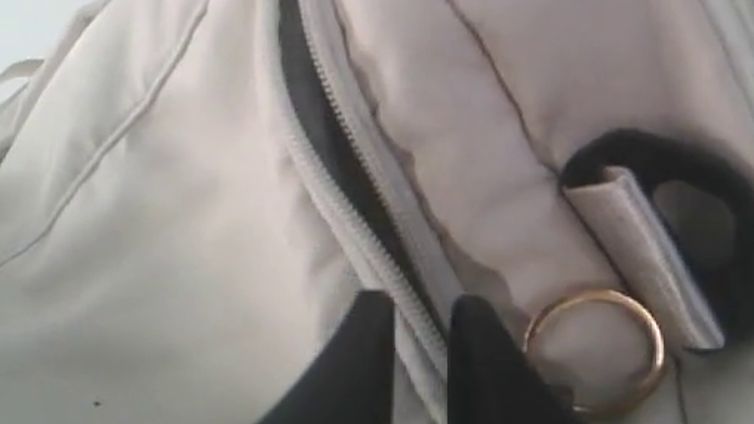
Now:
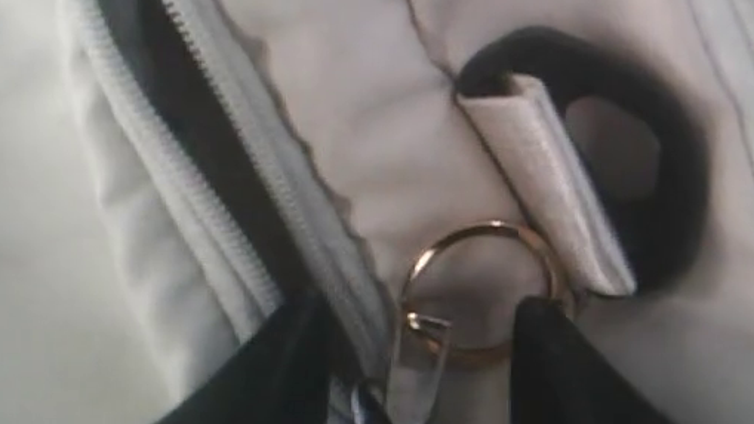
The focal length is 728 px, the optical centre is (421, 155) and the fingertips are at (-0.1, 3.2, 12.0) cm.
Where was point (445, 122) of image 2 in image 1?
[553, 209]
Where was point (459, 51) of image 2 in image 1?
[563, 151]
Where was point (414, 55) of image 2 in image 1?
[526, 157]
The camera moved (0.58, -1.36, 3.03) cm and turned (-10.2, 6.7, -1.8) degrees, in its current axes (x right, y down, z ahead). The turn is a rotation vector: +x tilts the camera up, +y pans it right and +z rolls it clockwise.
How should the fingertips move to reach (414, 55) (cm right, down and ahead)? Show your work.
In image 1: (526, 157)
Lens distortion: small
Corrected for the turn = (526, 157) rotated by (10.2, -6.7, 1.8) degrees = (443, 29)
Parallax in x = 443 − 414 = 29 px
Pixels from centre = 443 − 421 = 22 px
Depth = (focal length × move right − pixels from centre × move ahead) ÷ parallax = (728 × 0.58 − 22 × 3.03) ÷ 29 = (422.24 − 66.66) ÷ 29 = 355.58 ÷ 29 = 12.3 cm
Right of the camera = (x − centre x) × depth ÷ focal length = (414 − 421) × 12.3 ÷ 728 = -0.1 cm
Down from the camera = (y − centre y) × depth ÷ focal length = (55 − 155) × 12.3 ÷ 728 = -1.7 cm
From the fingertips = (right, down, depth) − fingertips = (-0.1, -1.7, 12.3) − (-0.1, 3.2, 12.0) = (0.0, -4.9, 0.3) cm
Between the fingers? no
